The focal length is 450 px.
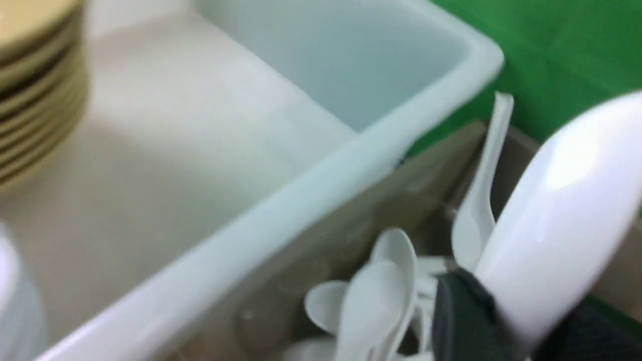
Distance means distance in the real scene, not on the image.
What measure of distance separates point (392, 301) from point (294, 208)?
10.0 centimetres

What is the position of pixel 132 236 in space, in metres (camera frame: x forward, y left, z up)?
(0.355, 0.154, -0.037)

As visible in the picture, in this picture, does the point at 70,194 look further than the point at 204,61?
No

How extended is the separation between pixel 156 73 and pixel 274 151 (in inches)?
6.23

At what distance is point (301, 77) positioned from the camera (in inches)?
19.53

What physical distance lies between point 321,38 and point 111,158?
0.741ft

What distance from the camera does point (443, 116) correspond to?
0.298 metres

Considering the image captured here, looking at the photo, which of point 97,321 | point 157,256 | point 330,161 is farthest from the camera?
point 157,256

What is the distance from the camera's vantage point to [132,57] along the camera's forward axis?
19.16 inches

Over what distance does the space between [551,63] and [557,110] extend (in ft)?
0.120

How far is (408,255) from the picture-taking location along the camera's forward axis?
0.295 meters

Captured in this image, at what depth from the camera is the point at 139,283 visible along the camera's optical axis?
33.3 cm

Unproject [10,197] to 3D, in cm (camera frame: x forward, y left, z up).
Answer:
(35.4, 24.8, -0.7)

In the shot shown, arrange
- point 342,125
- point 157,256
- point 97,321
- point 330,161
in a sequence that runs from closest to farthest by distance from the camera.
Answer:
point 97,321 < point 330,161 < point 157,256 < point 342,125

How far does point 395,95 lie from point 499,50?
0.324 ft

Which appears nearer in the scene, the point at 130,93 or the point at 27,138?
the point at 27,138

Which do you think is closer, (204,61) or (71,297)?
(71,297)

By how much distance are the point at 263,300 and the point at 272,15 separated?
1.156 ft

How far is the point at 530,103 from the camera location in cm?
37.0

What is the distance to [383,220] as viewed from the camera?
1.010 feet

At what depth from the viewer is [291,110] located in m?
0.483

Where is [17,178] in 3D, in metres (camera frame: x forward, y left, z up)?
(0.278, 0.191, 0.007)

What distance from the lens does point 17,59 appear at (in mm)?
242
